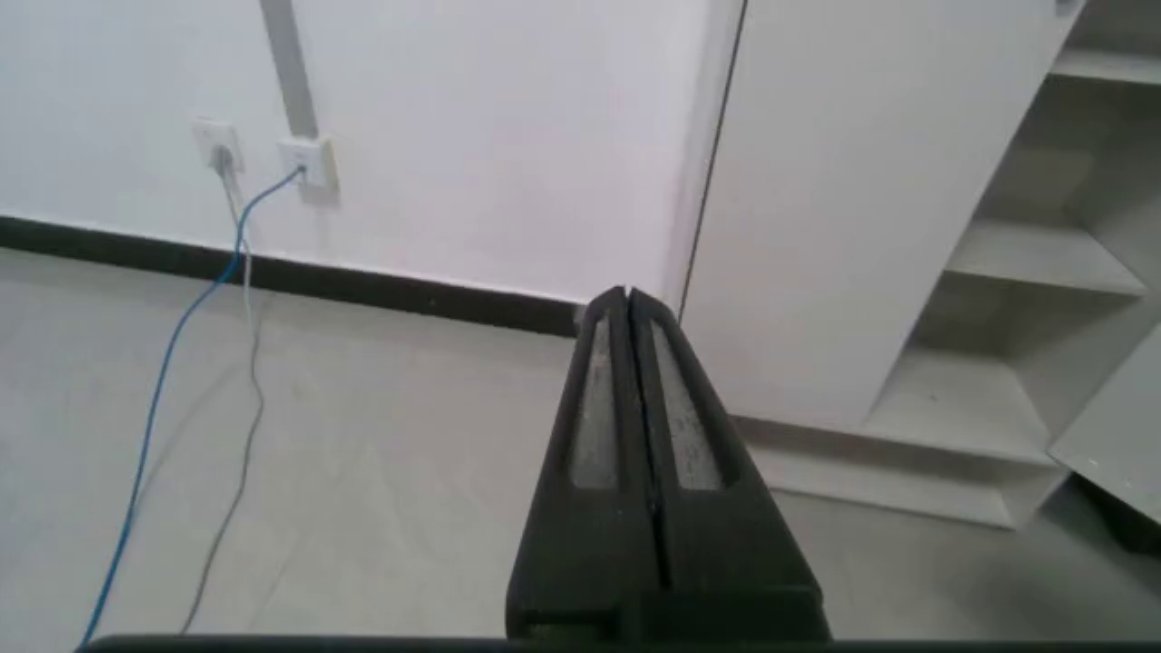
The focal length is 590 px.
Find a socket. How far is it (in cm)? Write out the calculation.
Position in the image: (309, 153)
Edge pixels: (306, 141), (308, 186)
Size in pixels = √((308 - 306)² + (186 - 141)²) = 45 px
Physical size ≈ 5.6 cm
Distance = focal length × physical size / size in pixels = 590 × 5.6 / 45 = 73.4 cm
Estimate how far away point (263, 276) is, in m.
0.874
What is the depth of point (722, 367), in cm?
58.7
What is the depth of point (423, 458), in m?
0.705
